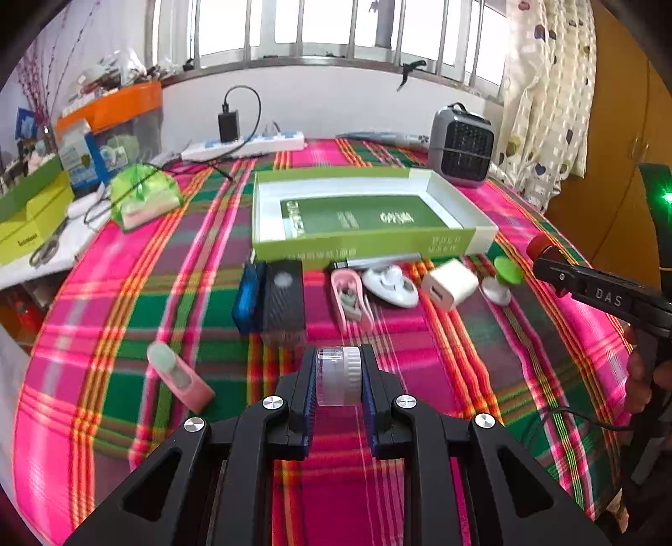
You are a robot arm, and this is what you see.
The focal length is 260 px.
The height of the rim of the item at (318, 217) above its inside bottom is 3.3cm.
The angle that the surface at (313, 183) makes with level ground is 83°.
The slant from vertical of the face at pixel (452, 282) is 85°.
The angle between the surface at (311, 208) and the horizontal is 0°.
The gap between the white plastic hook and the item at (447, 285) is 1.4cm.
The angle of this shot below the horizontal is 43°.
